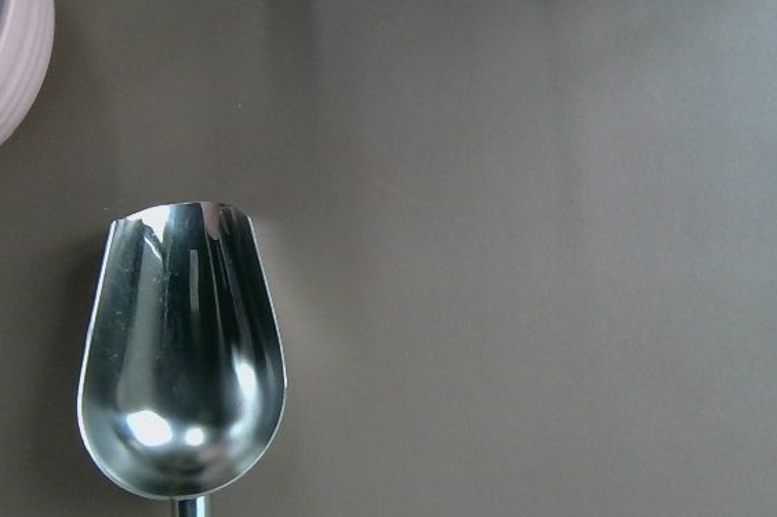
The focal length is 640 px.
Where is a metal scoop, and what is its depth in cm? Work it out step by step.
Position in the image: (181, 383)
Edges: (79, 389), (278, 423)
Apparent size = sqrt((278 - 79)**2 + (423 - 389)**2) = 202 px
Real size ~ 9.6 cm
Depth = focal length * real size / apparent size = 640 * 9.6 / 202 = 30.4 cm
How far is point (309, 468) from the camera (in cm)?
35.1
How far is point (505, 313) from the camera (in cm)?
35.9
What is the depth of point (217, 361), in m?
0.324
